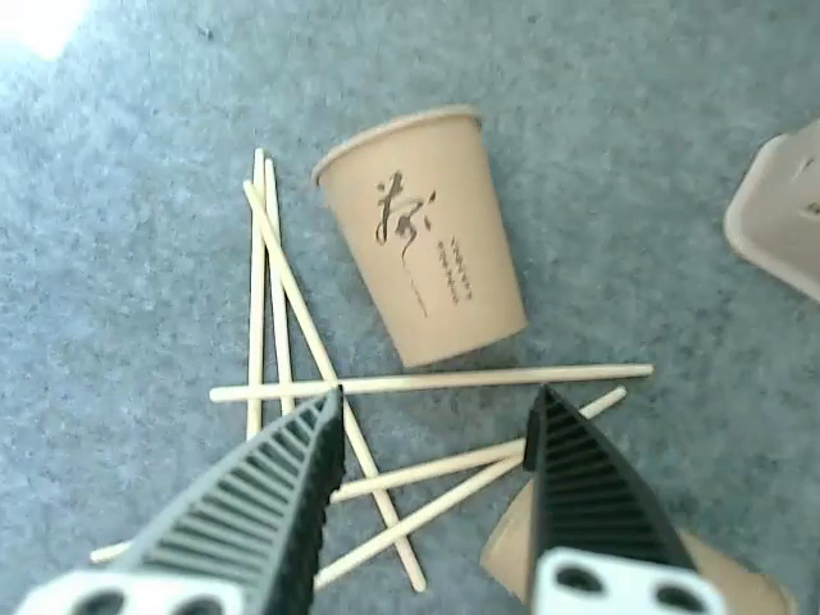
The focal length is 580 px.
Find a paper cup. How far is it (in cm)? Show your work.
Position in the image: (408, 191)
Edges: (388, 124), (461, 352)
Size in pixels = sqrt((461 - 388)**2 + (352 - 124)**2) = 239 px
Real size ~ 7.4 cm
Distance from the camera = focal length * real size / size in pixels = 580 * 7.4 / 239 = 18.0 cm
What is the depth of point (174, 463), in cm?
22.1
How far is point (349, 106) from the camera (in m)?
0.233
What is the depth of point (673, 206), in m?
0.243
